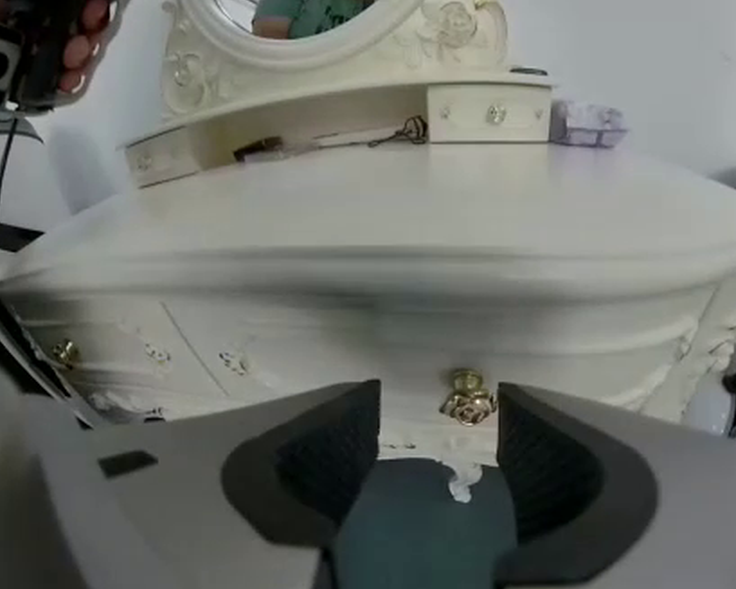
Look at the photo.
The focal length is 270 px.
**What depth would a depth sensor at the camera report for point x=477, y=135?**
Close to 295 millimeters.

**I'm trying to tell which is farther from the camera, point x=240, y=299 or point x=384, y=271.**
Farther: point x=240, y=299

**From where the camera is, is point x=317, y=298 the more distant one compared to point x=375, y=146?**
no

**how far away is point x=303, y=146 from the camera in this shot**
405 millimeters.

